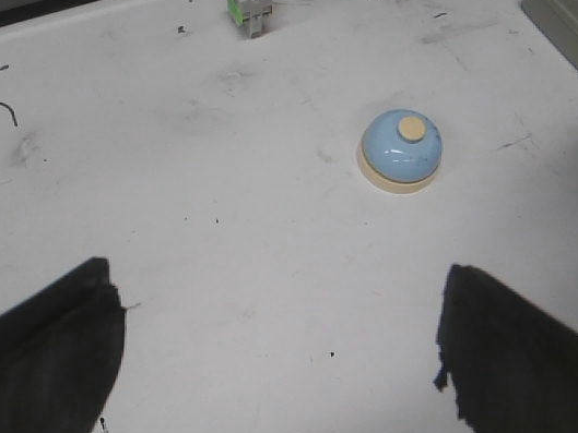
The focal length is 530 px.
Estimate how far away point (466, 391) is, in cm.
9.9
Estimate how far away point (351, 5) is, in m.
0.494
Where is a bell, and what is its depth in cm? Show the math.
Location: (403, 151)
Endpoints: (384, 190), (416, 111)
Apparent size = √((416 - 384)² + (190 - 111)²) = 85 px
Real size ≈ 6.2 cm
Depth = focal length · real size / apparent size = 530 · 6.2 / 85 = 38.7 cm
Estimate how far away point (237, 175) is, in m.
0.403
